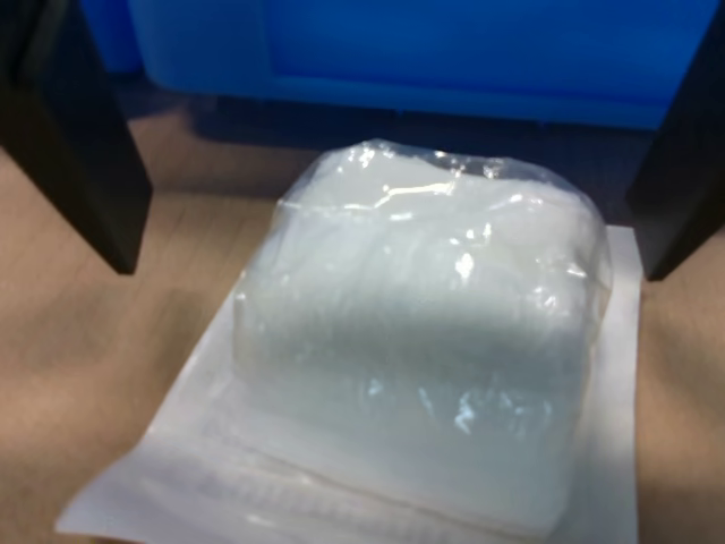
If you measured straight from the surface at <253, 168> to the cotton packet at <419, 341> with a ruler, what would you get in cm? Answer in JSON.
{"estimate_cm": 8.5}
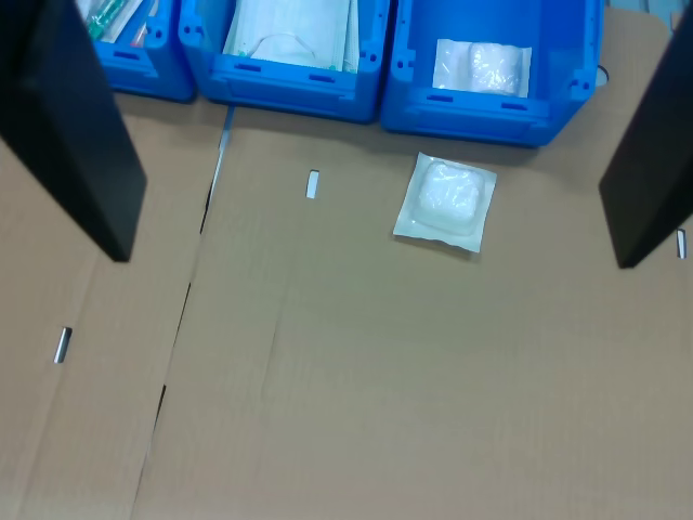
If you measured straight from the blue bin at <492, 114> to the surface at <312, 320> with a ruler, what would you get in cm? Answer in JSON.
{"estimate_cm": 21.9}
